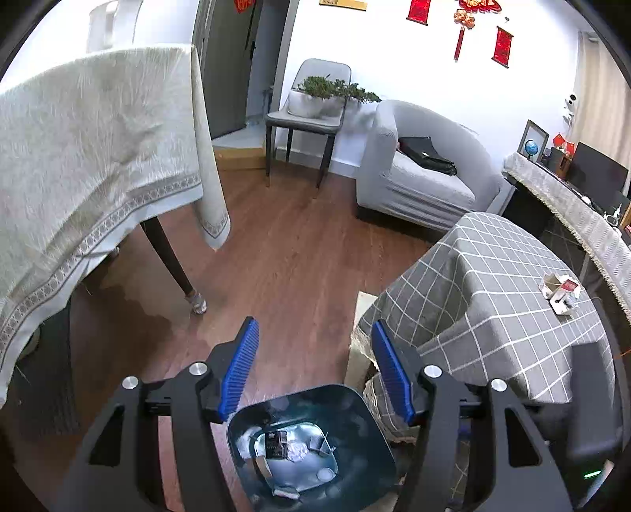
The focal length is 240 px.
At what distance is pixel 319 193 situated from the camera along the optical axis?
140.2 cm

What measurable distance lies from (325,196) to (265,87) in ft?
7.383

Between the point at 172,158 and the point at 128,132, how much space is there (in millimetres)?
97

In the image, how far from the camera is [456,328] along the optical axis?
0.213 m

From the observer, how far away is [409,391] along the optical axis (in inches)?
2.53

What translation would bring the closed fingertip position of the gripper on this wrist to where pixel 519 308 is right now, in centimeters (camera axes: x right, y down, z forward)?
(24.3, 2.1, 7.5)

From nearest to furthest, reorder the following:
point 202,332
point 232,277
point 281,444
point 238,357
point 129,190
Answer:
point 238,357 < point 129,190 < point 281,444 < point 202,332 < point 232,277

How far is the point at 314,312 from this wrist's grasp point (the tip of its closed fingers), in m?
0.680

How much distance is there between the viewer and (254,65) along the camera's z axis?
210.6 centimetres

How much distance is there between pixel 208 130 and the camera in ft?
1.202

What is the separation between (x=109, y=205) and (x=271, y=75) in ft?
10.391

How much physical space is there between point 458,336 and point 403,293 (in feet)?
0.536

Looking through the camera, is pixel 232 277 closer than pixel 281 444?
No

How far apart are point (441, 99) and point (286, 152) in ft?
3.903

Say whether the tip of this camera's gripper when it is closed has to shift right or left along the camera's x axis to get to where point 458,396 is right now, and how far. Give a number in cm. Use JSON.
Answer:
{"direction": "right", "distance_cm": 4.4}

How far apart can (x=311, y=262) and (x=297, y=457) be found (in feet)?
2.337

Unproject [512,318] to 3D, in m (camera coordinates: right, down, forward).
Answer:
(0.215, 0.063, 0.191)

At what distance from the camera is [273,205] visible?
1235 mm

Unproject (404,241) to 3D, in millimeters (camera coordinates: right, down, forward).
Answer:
(469, -103, 1195)

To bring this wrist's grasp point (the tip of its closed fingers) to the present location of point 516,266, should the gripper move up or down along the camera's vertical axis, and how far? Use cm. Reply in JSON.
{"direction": "up", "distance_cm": 2.6}

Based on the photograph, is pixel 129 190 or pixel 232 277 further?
pixel 232 277

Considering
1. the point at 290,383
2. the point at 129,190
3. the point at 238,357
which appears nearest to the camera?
the point at 238,357

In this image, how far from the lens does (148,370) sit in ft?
1.721

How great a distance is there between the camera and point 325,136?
5.076 ft

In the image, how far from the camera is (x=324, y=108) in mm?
1227

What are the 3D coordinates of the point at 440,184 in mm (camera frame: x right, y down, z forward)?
(597, -361, 991)

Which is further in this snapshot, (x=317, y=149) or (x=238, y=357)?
(x=317, y=149)
